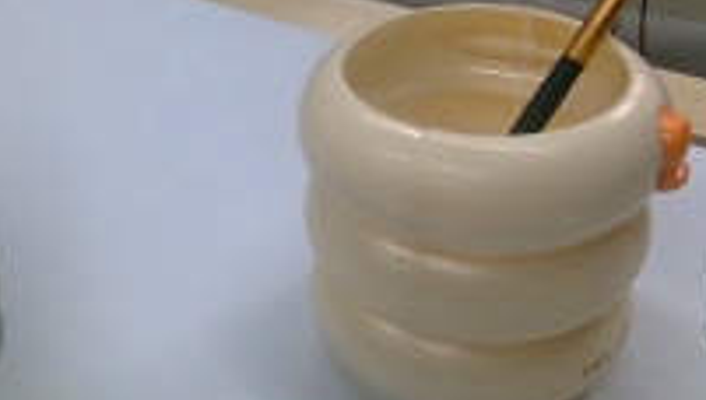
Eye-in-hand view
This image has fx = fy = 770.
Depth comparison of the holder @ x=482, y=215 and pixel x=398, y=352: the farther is pixel x=398, y=352.
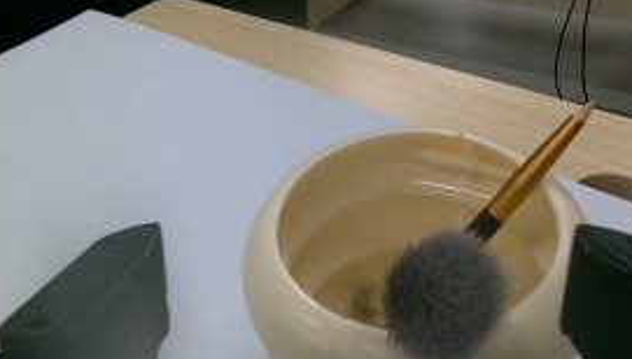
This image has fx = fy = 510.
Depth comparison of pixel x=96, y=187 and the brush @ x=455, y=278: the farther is pixel x=96, y=187.
